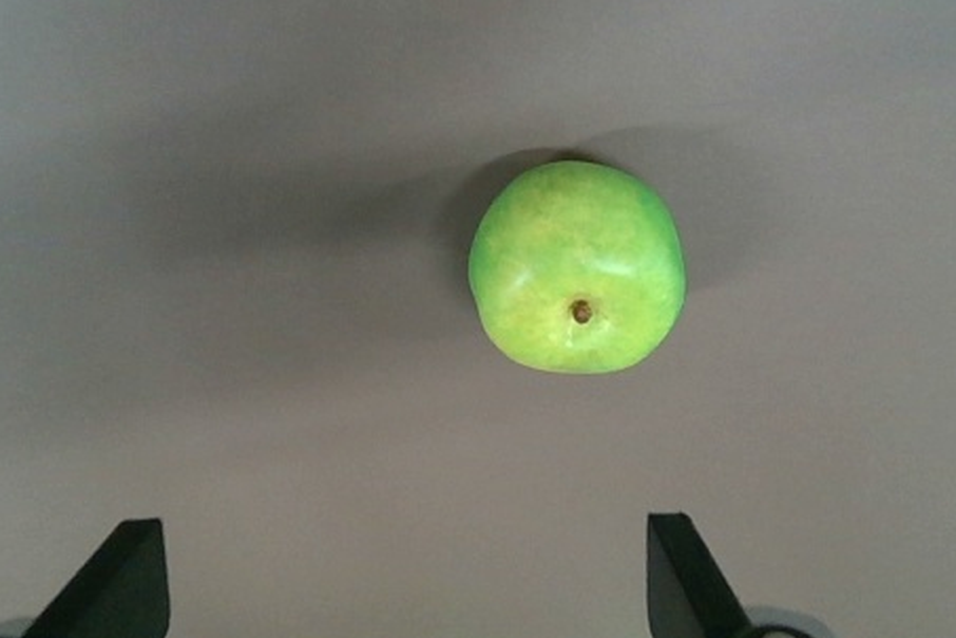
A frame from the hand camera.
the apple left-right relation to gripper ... Right.
